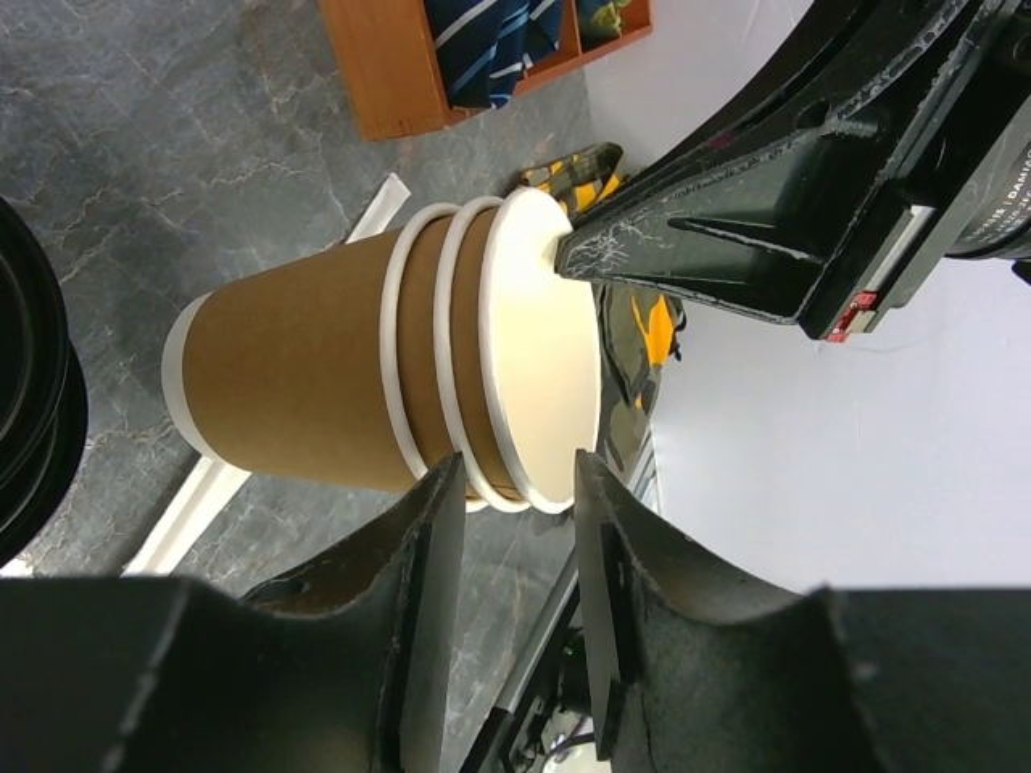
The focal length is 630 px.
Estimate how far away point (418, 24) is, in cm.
25.6
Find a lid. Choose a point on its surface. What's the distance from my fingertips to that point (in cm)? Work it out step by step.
Where the fingertips would meet: at (517, 467), depth ≈ 14.9 cm
Lid: at (538, 314), depth ≈ 19.6 cm
Forward = object depth - fingertip depth = 19.6 - 14.9 = 4.7 cm
Right of the fingertips ≈ 0.6 cm
Down from the fingertips ≈ -4.1 cm
Straight-line distance = √(forward² + right² + down²) = √(4.7² + 0.6² + (-4.1)²) = 6.3 cm
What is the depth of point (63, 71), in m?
0.186
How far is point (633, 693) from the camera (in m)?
0.070
